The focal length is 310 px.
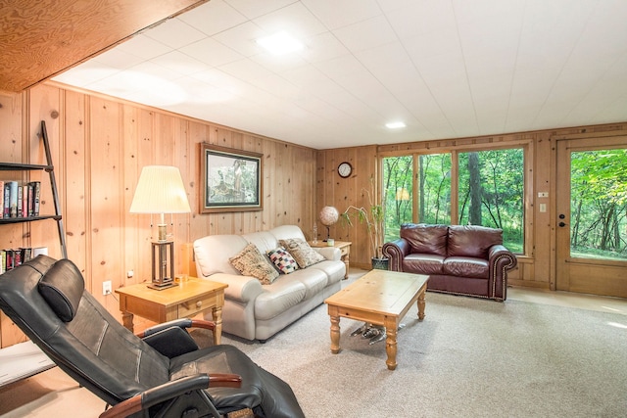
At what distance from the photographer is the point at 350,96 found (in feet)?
9.73

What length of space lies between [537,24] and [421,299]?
2.53m

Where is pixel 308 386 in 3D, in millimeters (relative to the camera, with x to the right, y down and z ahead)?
(-38, 1239, 2186)

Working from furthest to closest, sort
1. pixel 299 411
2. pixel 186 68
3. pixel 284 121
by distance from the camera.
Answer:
1. pixel 284 121
2. pixel 186 68
3. pixel 299 411

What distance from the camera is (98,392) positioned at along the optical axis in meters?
1.28

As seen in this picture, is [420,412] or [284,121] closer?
[420,412]

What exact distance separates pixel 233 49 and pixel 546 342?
11.6 ft

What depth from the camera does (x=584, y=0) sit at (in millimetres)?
1524

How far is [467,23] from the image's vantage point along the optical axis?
173 centimetres

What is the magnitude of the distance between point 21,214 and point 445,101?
3674mm

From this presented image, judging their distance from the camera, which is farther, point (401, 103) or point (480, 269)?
point (480, 269)

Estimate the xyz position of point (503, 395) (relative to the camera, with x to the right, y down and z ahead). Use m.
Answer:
(1.25, 1.23, 2.06)

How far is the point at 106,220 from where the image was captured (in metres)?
2.83

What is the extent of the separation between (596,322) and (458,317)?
1.39 m

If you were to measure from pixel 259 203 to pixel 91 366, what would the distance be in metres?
3.40

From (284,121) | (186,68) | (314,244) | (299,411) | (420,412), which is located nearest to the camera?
(299,411)

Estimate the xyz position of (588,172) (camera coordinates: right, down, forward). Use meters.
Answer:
(3.78, -0.50, 4.30)

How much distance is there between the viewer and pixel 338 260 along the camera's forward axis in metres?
4.43

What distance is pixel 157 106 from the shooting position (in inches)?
125

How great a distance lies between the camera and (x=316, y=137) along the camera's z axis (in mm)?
4926

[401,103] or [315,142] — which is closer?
[401,103]

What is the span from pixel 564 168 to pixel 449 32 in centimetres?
380

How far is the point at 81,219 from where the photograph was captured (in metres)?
2.66
